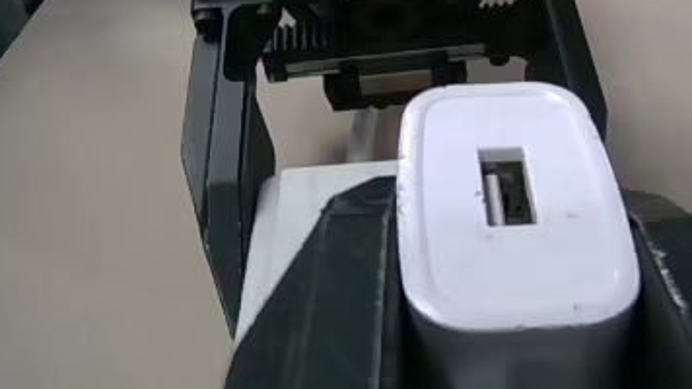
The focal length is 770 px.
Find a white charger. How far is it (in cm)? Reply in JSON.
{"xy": [518, 259], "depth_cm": 7.0}
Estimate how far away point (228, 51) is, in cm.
16.3
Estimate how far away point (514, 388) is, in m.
0.071
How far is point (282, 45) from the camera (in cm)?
17.4
